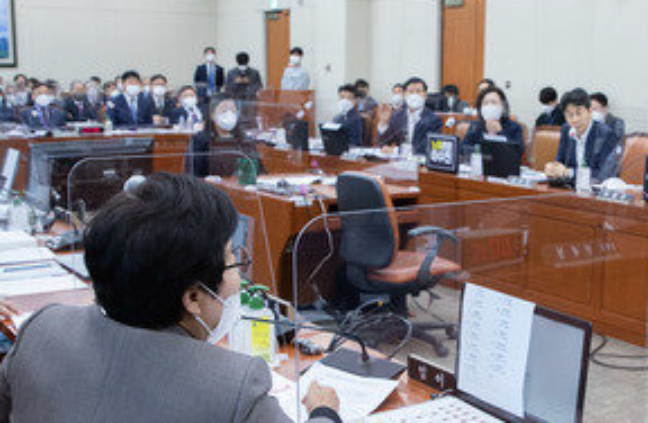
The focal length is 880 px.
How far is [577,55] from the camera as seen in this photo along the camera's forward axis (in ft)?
30.8

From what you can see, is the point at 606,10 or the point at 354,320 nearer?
the point at 354,320

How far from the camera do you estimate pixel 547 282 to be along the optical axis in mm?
1826

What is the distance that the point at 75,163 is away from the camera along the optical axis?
4.73 meters

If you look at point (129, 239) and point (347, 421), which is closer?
point (129, 239)

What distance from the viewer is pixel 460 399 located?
1899 millimetres

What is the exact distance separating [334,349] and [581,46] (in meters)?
7.87

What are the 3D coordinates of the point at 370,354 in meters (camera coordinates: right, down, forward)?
(0.12, 0.36, 2.22)

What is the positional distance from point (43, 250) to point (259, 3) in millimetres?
12363

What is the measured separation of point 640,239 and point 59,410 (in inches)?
50.6

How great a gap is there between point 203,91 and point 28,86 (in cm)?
236

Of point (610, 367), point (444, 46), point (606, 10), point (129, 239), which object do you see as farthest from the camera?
point (444, 46)

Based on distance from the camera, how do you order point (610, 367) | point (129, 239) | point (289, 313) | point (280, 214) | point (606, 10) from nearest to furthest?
point (129, 239)
point (610, 367)
point (289, 313)
point (280, 214)
point (606, 10)

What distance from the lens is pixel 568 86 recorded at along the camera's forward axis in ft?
31.4

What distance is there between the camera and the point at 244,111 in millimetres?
8323

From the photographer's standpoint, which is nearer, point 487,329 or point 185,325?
point 185,325

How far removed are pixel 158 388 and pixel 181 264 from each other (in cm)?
19

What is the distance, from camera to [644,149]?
22.1 feet

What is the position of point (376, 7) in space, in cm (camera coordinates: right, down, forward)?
(77, -283, 1263)

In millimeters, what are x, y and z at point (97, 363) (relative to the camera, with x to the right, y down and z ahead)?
(-335, 231, 1380)

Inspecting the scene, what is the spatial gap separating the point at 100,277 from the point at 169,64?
52.8ft

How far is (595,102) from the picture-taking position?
820cm

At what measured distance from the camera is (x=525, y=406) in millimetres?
1712
